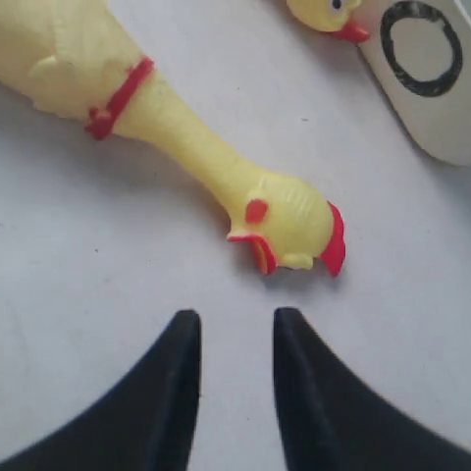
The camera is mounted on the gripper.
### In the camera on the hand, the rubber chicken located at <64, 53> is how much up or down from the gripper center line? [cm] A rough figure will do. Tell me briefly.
Just 6 centimetres up.

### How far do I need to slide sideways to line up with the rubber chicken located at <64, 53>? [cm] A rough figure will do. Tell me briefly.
Looks like 8 centimetres to the left.

